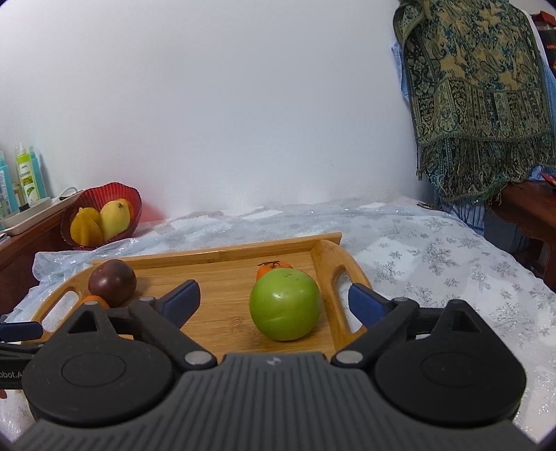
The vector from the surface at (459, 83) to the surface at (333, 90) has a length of 31 centimetres.
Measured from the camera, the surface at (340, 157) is 62 centimetres away.
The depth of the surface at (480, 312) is 19 centimetres.
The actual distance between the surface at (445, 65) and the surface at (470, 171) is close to 26 centimetres.
